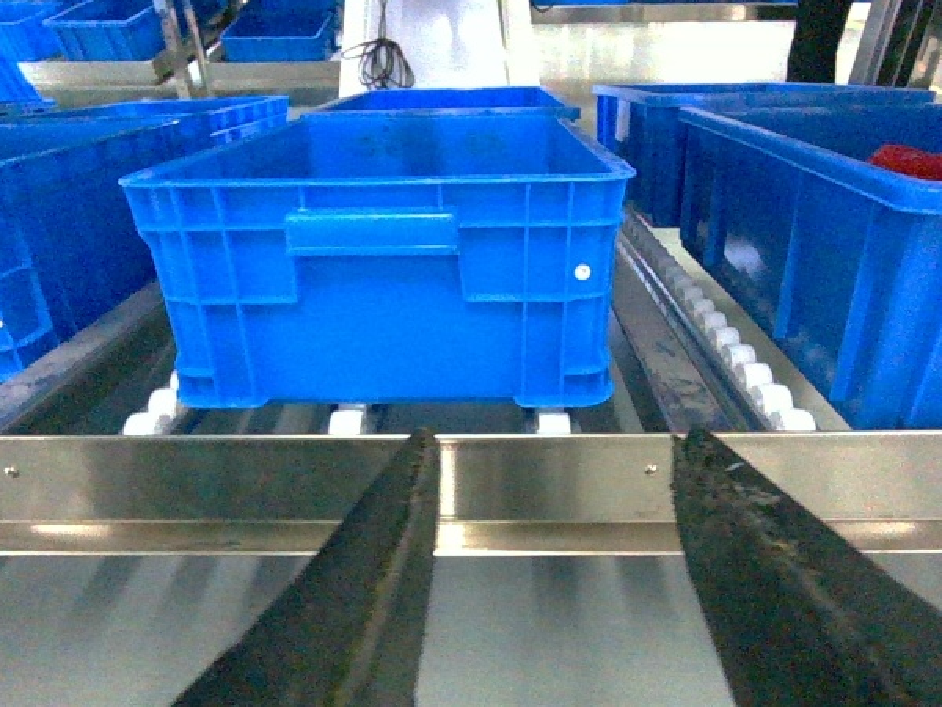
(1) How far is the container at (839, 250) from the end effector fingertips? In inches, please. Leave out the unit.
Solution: 16.5
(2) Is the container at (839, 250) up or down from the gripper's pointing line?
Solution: down
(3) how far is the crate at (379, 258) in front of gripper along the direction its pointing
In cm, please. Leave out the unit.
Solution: 28.5
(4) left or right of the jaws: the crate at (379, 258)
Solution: left
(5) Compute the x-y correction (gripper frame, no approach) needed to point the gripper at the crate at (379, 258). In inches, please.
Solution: 2.8 left and 3.1 down
